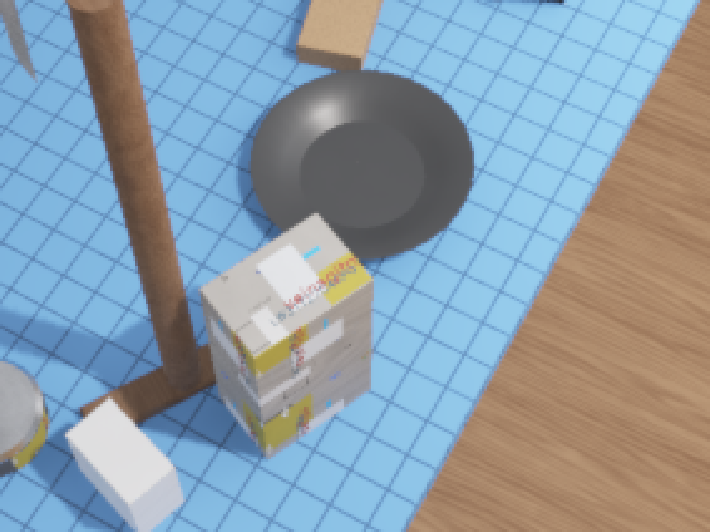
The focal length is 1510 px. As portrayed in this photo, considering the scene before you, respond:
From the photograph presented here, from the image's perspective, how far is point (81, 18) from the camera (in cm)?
72.0

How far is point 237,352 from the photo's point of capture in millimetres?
979

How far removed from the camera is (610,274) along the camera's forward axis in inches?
75.67

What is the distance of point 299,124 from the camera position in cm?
122.5

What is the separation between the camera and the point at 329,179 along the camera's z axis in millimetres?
1209

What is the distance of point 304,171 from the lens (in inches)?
47.72

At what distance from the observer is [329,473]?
1.096 m

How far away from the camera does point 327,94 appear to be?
1.233 metres

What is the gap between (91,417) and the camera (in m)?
1.040
